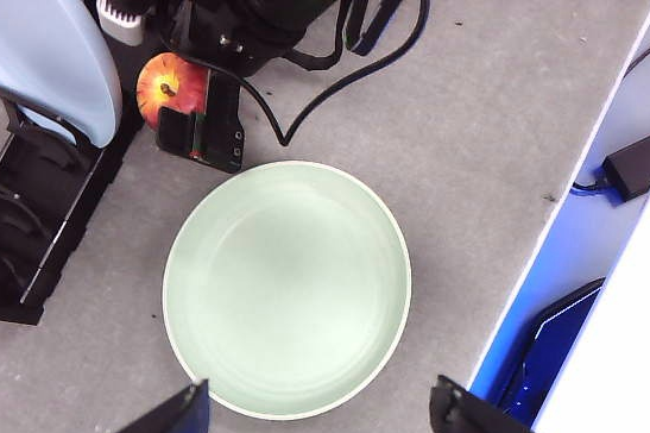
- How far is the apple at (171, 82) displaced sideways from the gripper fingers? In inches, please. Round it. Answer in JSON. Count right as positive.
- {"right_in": -5}
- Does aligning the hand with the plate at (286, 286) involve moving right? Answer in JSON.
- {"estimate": false}
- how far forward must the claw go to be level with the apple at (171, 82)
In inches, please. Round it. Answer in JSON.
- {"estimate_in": 13}
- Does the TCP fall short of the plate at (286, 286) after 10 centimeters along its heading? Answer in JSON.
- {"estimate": true}
